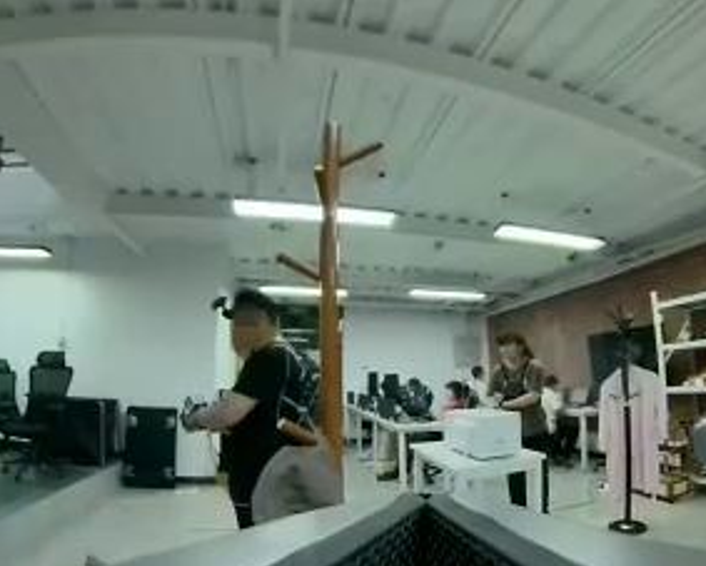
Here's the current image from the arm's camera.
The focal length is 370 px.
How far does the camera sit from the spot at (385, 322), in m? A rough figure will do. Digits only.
5.45

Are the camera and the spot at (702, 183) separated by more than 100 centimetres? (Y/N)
Y

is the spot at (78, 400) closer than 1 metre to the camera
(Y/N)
N

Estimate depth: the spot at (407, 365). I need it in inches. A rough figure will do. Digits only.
210

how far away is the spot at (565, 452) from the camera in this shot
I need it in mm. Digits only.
4093

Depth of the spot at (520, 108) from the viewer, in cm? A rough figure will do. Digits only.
179

